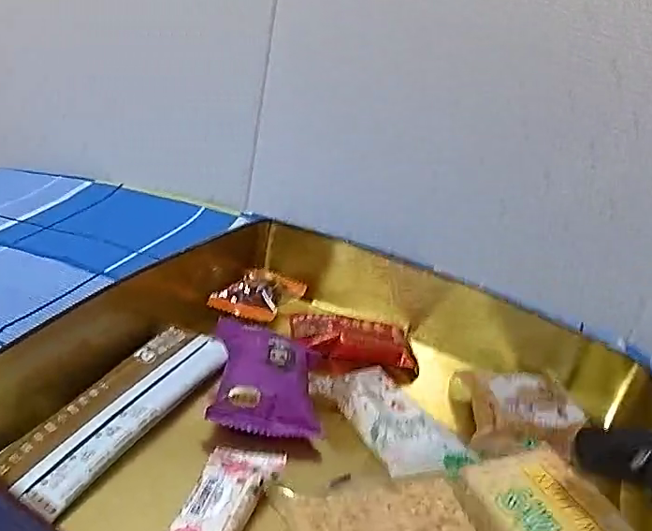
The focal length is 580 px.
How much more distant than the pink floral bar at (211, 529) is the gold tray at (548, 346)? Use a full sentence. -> From the camera, the gold tray at (548, 346) is more distant than the pink floral bar at (211, 529) by 15.4 cm.
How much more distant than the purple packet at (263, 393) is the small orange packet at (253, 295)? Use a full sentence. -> From the camera, the small orange packet at (253, 295) is more distant than the purple packet at (263, 393) by 8.9 cm.
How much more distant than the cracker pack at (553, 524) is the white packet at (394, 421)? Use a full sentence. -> From the camera, the white packet at (394, 421) is more distant than the cracker pack at (553, 524) by 7.5 cm.
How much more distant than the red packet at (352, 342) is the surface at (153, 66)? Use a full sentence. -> From the camera, the surface at (153, 66) is more distant than the red packet at (352, 342) by 20.7 cm.
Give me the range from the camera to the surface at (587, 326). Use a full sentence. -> The camera sees the surface at (587, 326) at a depth of 46.8 cm.
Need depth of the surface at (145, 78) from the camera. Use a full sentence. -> From where the picture was taken, the surface at (145, 78) is about 55.0 cm away.
